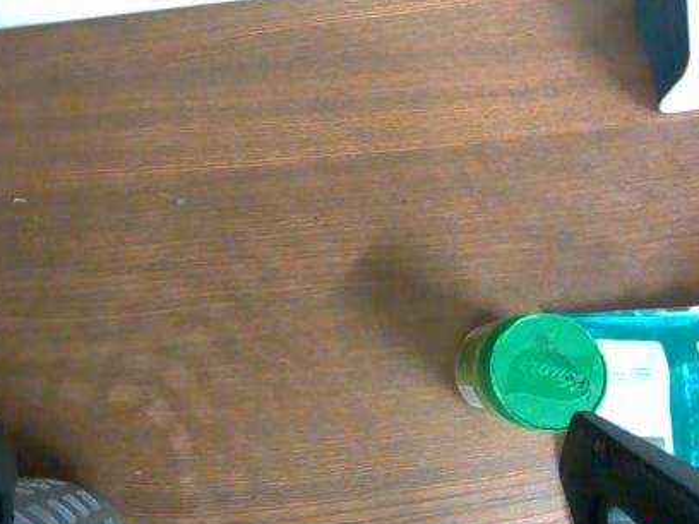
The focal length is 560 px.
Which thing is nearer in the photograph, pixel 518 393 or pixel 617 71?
pixel 518 393

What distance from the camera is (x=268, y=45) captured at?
44.9cm

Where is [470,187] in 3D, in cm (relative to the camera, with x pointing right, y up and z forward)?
(9.1, 5.7, 43.6)

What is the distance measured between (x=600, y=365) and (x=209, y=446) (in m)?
0.256

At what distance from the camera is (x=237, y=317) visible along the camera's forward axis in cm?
40.6

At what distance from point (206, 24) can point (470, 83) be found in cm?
22.2

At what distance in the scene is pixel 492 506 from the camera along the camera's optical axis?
1.285 feet

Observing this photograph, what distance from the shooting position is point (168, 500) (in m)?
0.377

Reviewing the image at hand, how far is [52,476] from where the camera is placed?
14.74 inches

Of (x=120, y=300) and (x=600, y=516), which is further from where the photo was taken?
(x=120, y=300)

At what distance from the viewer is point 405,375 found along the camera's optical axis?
1.330 feet

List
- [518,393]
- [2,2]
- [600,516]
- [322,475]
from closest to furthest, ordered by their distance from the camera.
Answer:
[600,516]
[518,393]
[322,475]
[2,2]

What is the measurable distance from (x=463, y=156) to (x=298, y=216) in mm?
136

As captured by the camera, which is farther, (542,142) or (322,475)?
(542,142)

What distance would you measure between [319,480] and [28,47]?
0.418m

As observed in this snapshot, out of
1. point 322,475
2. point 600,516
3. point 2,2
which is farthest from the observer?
point 2,2

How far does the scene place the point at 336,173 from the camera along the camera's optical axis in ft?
1.416

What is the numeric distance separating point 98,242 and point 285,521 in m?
0.245

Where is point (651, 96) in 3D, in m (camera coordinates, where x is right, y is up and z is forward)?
(0.237, 0.131, 0.460)

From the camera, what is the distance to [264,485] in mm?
384

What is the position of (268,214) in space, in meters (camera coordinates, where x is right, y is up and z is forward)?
(-0.063, 0.036, 0.422)

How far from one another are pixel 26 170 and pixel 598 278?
447 millimetres

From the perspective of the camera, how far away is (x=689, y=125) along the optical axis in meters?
0.457
